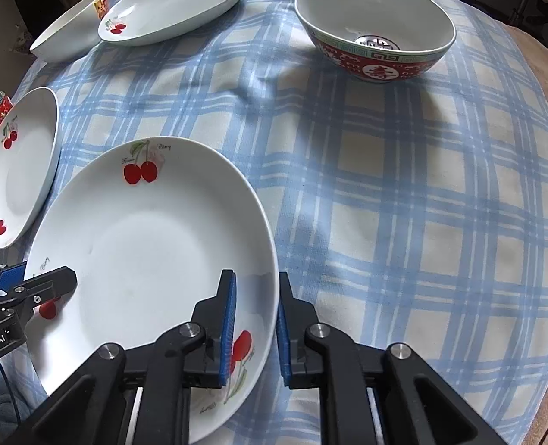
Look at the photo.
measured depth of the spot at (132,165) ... 6 inches
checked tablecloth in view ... Y
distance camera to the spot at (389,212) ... 6 inches
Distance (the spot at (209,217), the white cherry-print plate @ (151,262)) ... 2 inches
